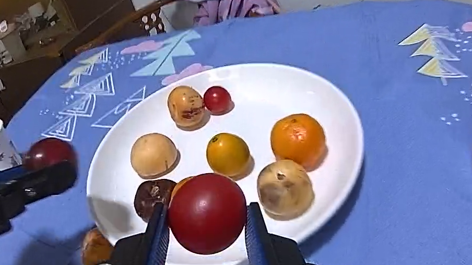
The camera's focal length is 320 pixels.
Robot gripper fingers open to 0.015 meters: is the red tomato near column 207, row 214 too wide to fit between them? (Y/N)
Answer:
Y
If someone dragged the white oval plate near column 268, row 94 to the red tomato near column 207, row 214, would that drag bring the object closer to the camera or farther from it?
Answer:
Closer
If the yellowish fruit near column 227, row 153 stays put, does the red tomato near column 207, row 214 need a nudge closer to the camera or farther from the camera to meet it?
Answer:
Farther
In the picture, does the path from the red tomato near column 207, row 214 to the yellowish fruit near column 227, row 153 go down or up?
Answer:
Up
